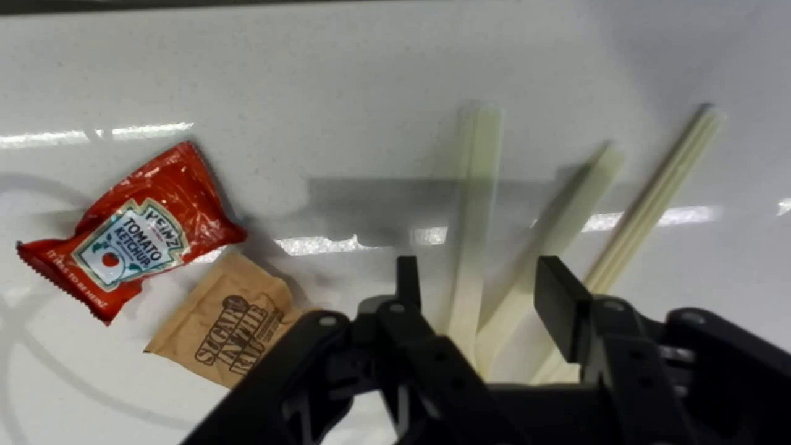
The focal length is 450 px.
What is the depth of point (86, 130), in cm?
14.7
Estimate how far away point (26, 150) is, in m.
0.147
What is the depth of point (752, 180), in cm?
17.6
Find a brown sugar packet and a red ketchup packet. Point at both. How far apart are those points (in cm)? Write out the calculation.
Brown sugar packet: pixel (235, 316), depth ~ 17.1 cm
Red ketchup packet: pixel (155, 223), depth ~ 15.4 cm
Offset across the image ~ 4.1 cm
Depth offset = 17.1 - 15.4 = 1.7 cm
Total distance = sqrt(offset across the image**2 + depth offset**2) = sqrt(4.1**2 + 1.7**2) = 4.4 cm
